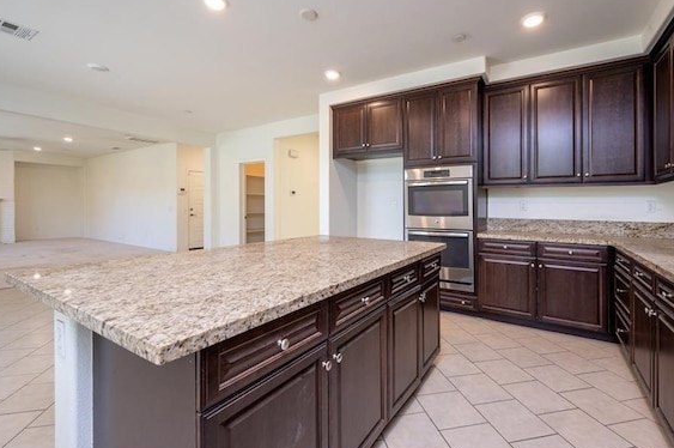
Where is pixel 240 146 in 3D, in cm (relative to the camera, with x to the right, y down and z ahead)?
(-186, -149, 633)

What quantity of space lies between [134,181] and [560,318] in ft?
29.8

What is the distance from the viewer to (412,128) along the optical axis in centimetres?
352

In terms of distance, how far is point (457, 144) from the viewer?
327cm

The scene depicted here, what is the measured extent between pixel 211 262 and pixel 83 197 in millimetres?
11275

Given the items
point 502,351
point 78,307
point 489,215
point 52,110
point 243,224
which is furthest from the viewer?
point 243,224

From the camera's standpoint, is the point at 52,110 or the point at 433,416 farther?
the point at 52,110

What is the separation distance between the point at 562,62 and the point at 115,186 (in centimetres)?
998

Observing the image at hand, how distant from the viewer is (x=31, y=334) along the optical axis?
3.10 metres

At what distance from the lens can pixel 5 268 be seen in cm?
520

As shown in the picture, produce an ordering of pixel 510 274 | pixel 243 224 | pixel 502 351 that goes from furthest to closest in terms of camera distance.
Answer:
pixel 243 224
pixel 510 274
pixel 502 351

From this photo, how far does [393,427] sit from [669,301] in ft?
4.83

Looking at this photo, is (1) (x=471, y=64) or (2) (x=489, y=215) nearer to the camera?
(1) (x=471, y=64)

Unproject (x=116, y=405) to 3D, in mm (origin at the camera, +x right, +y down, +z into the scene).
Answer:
(-692, 572, 1055)

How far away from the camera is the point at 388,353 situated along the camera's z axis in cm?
159

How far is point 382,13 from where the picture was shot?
246 centimetres

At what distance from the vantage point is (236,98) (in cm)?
451

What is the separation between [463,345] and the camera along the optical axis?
2.72 meters

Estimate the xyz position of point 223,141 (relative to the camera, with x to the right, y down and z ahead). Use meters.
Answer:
(-2.27, -1.65, 6.61)

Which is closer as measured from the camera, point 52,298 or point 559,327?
point 52,298

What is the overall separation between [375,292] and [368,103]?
9.67ft

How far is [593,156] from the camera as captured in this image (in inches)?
112

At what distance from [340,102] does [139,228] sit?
6561 millimetres
